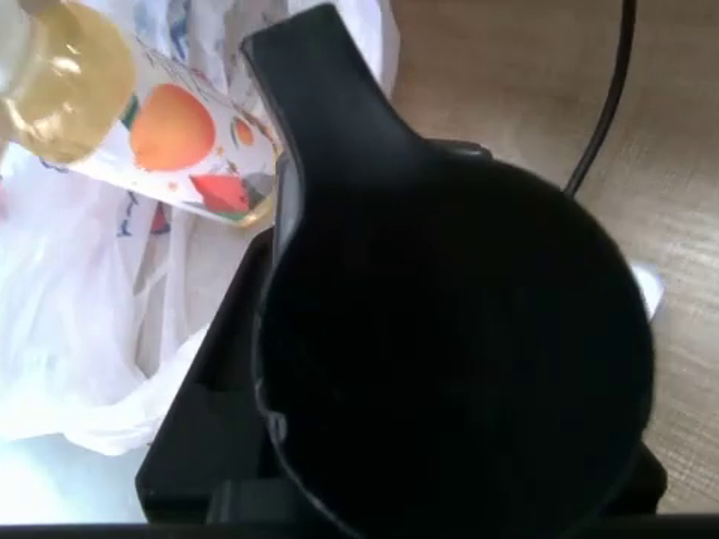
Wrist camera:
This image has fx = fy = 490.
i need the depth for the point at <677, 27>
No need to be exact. 226mm
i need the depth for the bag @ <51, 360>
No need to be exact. 260mm
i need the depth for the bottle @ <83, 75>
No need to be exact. 174mm
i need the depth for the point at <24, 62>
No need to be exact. 160mm
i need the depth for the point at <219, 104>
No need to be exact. 230mm
